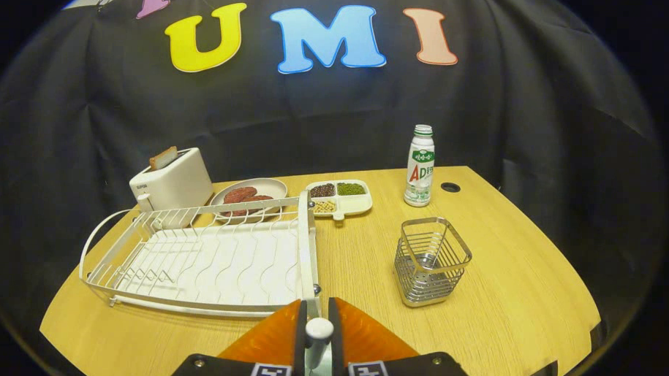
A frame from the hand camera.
The small bottle at x=420, y=165 has a depth from the camera of 0.471 metres.
A straight line from the white toaster at x=172, y=179 to the white spoon at x=319, y=333 would be 0.497 metres long.
From the viewpoint of this photo, point x=145, y=175 is 0.418 metres away.
Point x=297, y=362 is at a depth of 0.068 metres.
The estimated depth of the white toaster at x=172, y=179 from the camera is 0.435 metres.
The distance from the small bottle at x=420, y=165 to point x=145, y=175 is 0.601 metres.
Measured from the camera, the white spoon at x=319, y=333 is 0.092 metres away.
Depth comparison of point x=372, y=185 and point x=231, y=285: the farther is point x=372, y=185.
